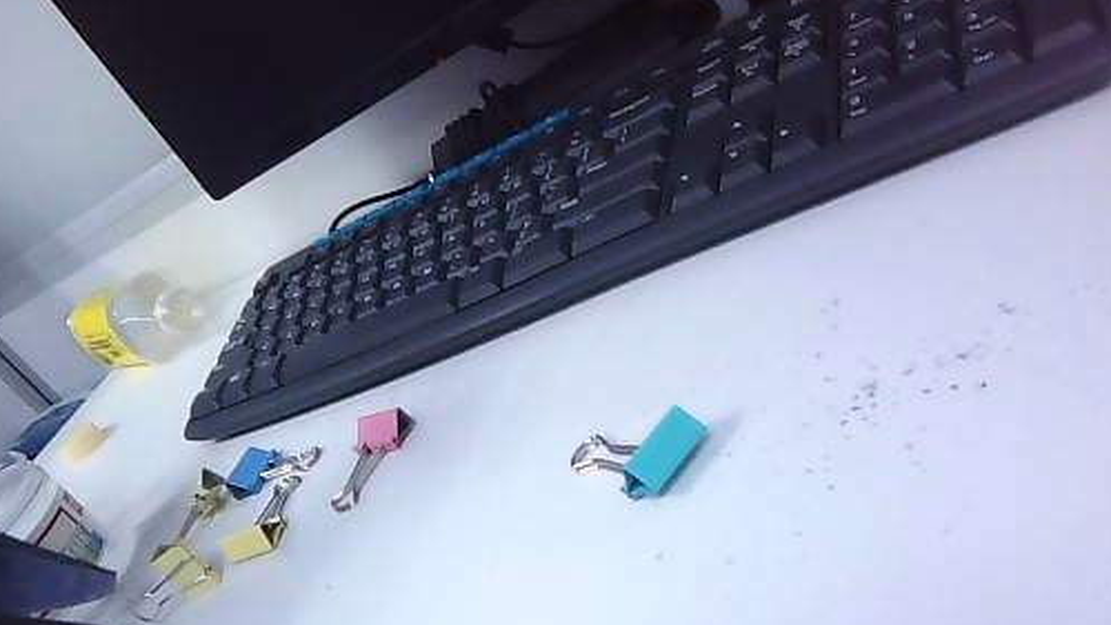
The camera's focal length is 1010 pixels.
Q: To get to the bottle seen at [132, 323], which way along the depth axis does the blue clip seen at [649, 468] move, closer to the camera or farther from it?
A: Farther.
Q: For the blue clip, the stationary target, which direction must the bottle be moved horizontally in the image?
A: Right.
Q: As the frame is displayed, does the bottle sit down or up from the blue clip?
A: Up.
